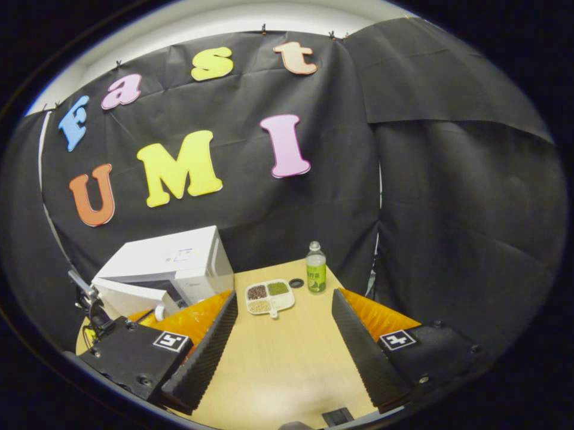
| far object the spot at (308, 121) vs the food tray near (268, 297) | the spot at (308, 121) |
| measured distance the spot at (219, 172) to the food tray near (268, 297) | 57.2 cm |
| viewer distance to the spot at (168, 148) | 63.1 cm |
